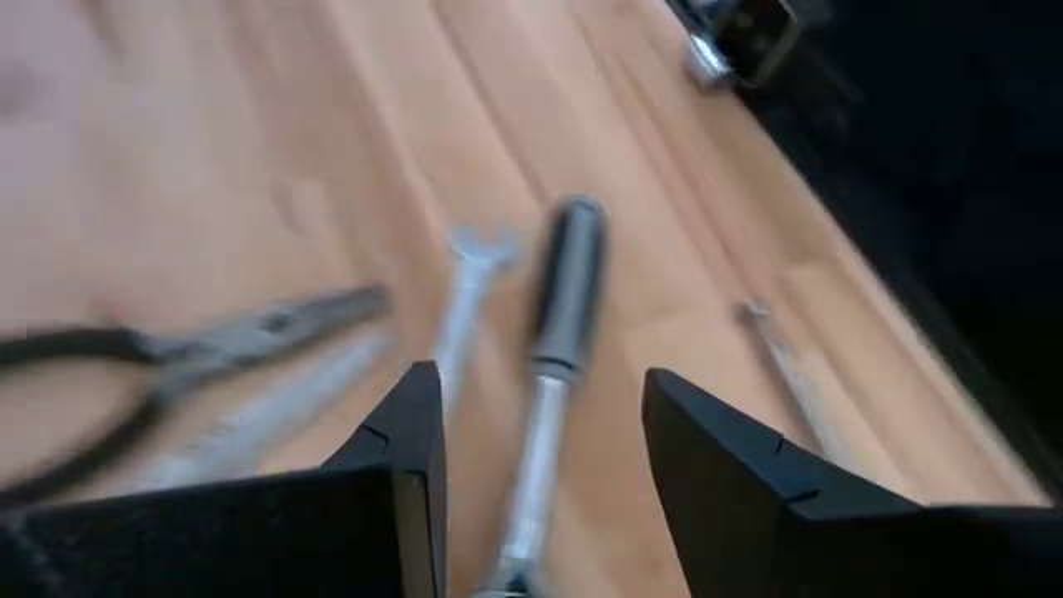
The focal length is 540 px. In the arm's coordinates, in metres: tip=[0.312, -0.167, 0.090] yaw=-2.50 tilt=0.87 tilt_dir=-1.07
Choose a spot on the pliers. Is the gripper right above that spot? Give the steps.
Pliers: pixel (196, 357)
Going straight down, the gripper lands at: (526, 480)
Error right in the image ≈ -0.117 m
Error up in the image ≈ 0.039 m
Image right, in the arm's axes = (cos(yaw), sin(yaw)) = (cos(-2.50), sin(-2.50)) = (-0.801, -0.598)
Image up, in the arm's axes = (-sin(yaw), cos(yaw)) = (0.598, -0.801)
Move = error right × image right + error up × image up = -0.117 × (-0.801, -0.598) + 0.039 × (0.598, -0.801) = (0.117, 0.039) m
New position = tip + move = (0.312, -0.167) + (0.117, 0.039) = (0.429, -0.128) m
Length of the move = √(0.117² + 0.039²) = 0.123 m
Lined up (within 0.02 m)? 0.123 ≥ 0.02, so no
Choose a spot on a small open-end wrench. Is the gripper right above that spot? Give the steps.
Small open-end wrench: pixel (485, 258)
Going straight down, the gripper lands at: (526, 480)
Error right in the image ≈ -0.018 m
Error up in the image ≈ 0.090 m
Image right, in the arm's axes = (cos(yaw), sin(yaw)) = (cos(-2.50), sin(-2.50)) = (-0.801, -0.598)
Image up, in the arm's axes = (-sin(yaw), cos(yaw)) = (0.598, -0.801)
Move = error right × image right + error up × image up = -0.018 × (-0.801, -0.598) + 0.090 × (0.598, -0.801) = (0.068, -0.061) m
New position = tip + move = (0.312, -0.167) + (0.068, -0.061) = (0.380, -0.228) m
Length of the move = √(0.068² + (-0.061)²) = 0.091 m
Lined up (within 0.02 m)? 0.091 ≥ 0.02, so no
